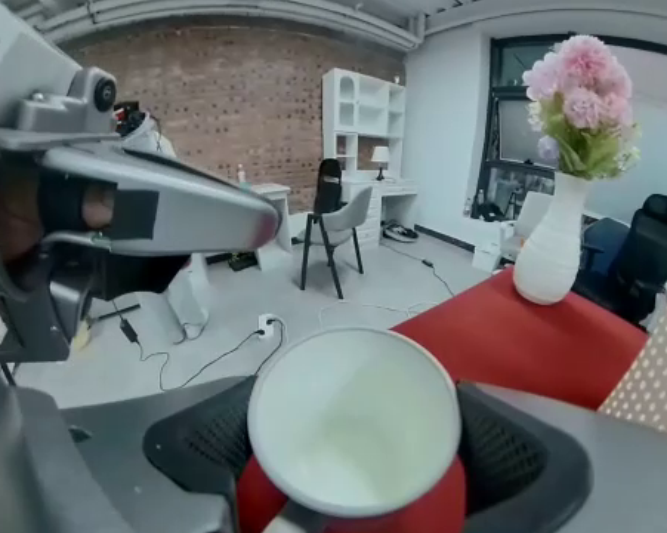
In three-dimensional space, how far apart are the surface at [368, 169] and the surface at [197, 117]? No need to be exact. Tell me briefly. -> About 2.0 m.
The surface at [473, 295] vs the surface at [197, 117]: is the first one farther from the camera? True or false? -> false
Estimate depth: the surface at [317, 308]. No need to be exact. Tell me briefly. -> Looks like 1.6 m.
Camera-to-surface at [299, 225] range? No need to be exact. Tell me briefly. -> 2.6 m from the camera.
